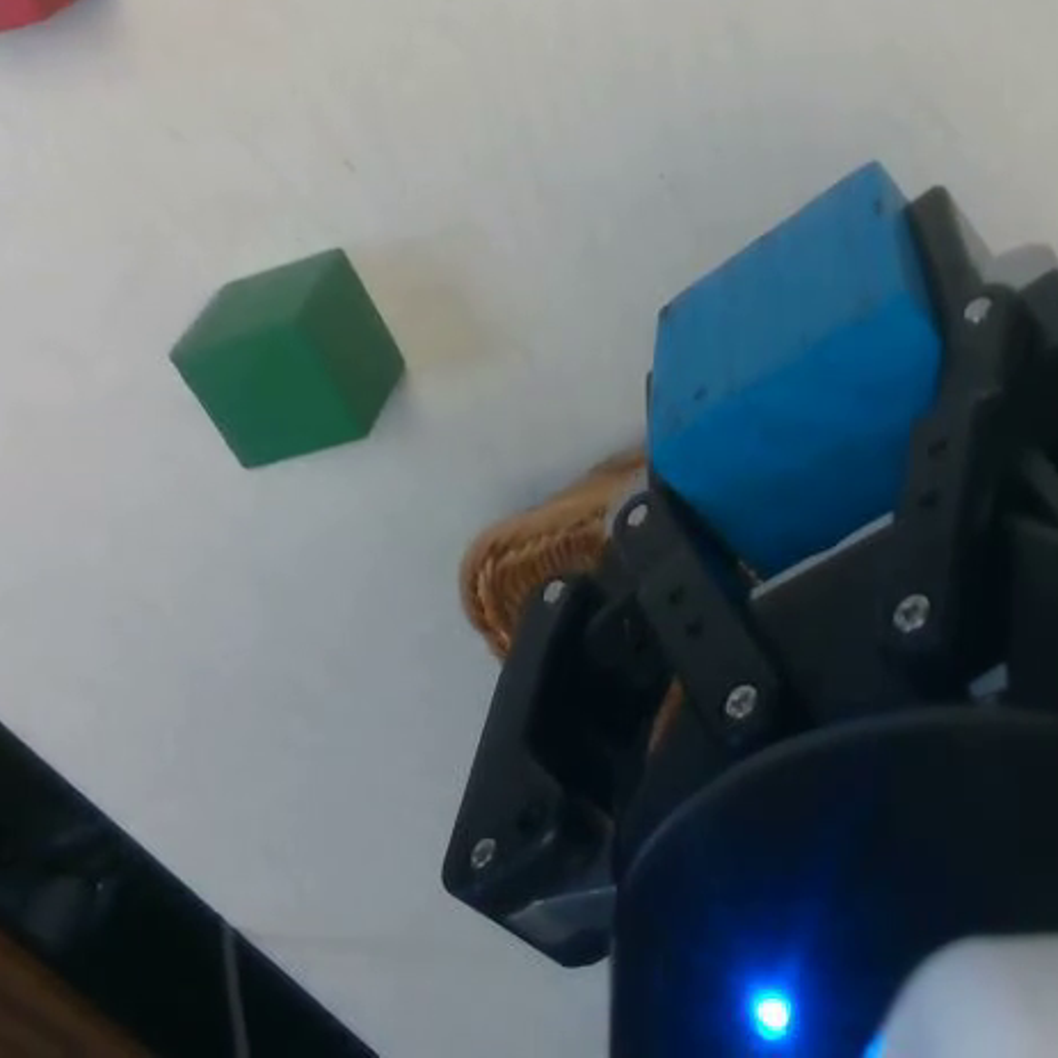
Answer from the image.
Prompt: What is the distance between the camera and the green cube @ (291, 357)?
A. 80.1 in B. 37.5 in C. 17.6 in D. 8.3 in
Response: C

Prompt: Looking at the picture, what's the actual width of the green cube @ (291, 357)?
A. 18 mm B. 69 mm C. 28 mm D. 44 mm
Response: B

